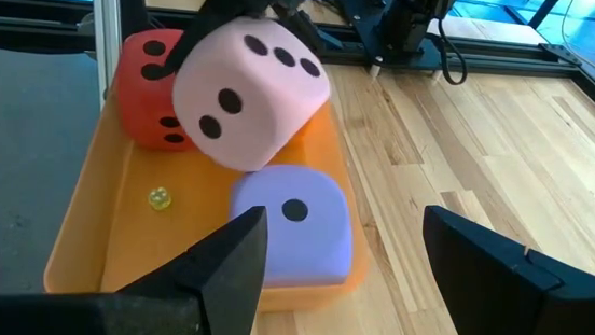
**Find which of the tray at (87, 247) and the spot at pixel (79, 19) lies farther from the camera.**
The spot at pixel (79, 19) is the farther one.

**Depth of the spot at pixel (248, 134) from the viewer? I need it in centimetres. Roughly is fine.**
That's 20 centimetres.

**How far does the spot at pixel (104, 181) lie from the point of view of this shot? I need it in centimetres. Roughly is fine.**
Depth: 28 centimetres.

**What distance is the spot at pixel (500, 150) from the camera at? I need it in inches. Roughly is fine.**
Somewhere near 17 inches.

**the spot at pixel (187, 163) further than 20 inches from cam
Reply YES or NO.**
NO

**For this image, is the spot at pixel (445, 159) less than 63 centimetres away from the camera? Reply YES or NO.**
YES

